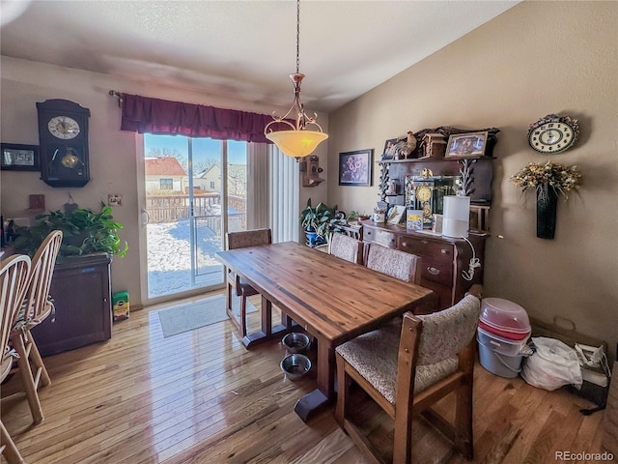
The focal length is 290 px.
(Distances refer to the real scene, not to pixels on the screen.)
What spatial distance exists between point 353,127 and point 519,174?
2.12 m

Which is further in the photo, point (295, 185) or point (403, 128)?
point (295, 185)

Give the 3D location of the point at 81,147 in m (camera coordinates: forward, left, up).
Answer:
(2.54, 2.03, 0.75)

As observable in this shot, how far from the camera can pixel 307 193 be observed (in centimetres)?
413

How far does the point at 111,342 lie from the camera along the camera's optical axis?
8.02 feet

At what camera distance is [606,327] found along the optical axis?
207 cm

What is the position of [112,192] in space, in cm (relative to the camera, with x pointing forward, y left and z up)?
(281, 194, 39)

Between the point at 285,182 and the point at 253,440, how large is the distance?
3.07m

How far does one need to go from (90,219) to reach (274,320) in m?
1.87

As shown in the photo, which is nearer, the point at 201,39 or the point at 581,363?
the point at 581,363

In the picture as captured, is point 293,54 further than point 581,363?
Yes

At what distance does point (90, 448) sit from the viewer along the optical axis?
58.3 inches

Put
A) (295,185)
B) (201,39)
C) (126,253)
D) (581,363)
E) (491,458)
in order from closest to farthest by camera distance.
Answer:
(491,458)
(581,363)
(201,39)
(126,253)
(295,185)

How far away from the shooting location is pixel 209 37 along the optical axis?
2.23 metres

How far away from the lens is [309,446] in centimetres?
151

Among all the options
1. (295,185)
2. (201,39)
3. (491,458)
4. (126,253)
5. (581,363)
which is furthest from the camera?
(295,185)

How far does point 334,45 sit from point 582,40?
5.96 feet

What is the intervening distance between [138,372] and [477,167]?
325cm

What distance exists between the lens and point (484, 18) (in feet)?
7.94

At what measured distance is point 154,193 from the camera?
3.11m

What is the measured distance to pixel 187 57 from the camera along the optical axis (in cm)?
248

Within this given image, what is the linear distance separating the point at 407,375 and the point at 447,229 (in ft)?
5.55

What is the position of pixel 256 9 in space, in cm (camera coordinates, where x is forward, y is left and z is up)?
(200, 37, 156)
